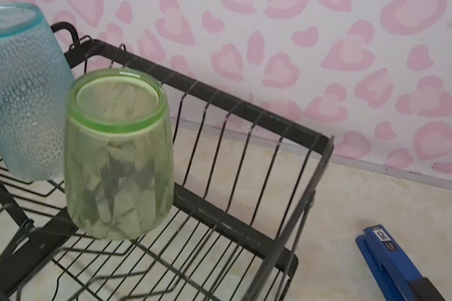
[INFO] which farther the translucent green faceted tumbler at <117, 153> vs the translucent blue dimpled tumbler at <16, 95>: the translucent blue dimpled tumbler
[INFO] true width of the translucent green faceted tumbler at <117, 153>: 2.7 inches
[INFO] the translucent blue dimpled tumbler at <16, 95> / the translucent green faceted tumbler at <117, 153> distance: 3.9 inches
